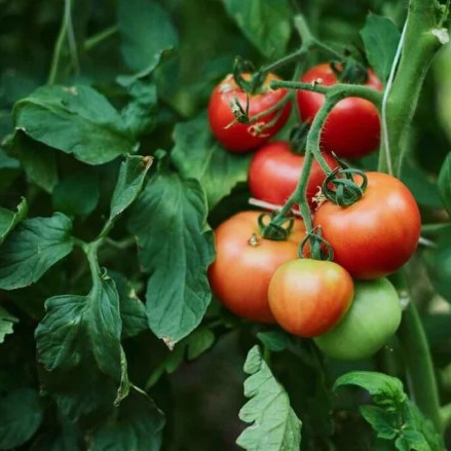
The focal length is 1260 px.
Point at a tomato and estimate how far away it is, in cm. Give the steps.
Position in the image: (249, 264)
Opposite edges: (237, 314), (260, 214)
Span in pixels = √((260 − 237)² + (314 − 214)²) = 103 px
True span ≈ 7.0 cm
Depth = focal length × true span / span in pixels = 1260 × 7.0 / 103 = 85.6 cm
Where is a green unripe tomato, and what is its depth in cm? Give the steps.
Position in the image: (364, 323)
Opposite edges: (333, 358), (395, 288)
Span in pixels = √((395 − 333)² + (358 − 288)²) = 94 px
True span ≈ 6.1 cm
Depth = focal length × true span / span in pixels = 1260 × 6.1 / 94 = 81.8 cm
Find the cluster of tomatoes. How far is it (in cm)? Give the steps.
Position in the image: (342, 228)
Opposite edges: (272, 74), (346, 358)
Span in pixels = √((346 − 272)² + (358 − 74)²) = 293 px
True span ≈ 19.3 cm
Depth = focal length × true span / span in pixels = 1260 × 19.3 / 293 = 83.0 cm
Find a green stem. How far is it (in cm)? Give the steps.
Position in the image: (418, 364)
Opposite edges: (400, 271), (439, 429)
Span in pixels = √((439 − 400)² + (429 − 271)²) = 163 px
True span ≈ 11.9 cm
Depth = focal length × true span / span in pixels = 1260 × 11.9 / 163 = 92.0 cm
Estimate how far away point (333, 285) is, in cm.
79.3
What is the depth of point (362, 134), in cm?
89.1
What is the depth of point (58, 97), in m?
0.912
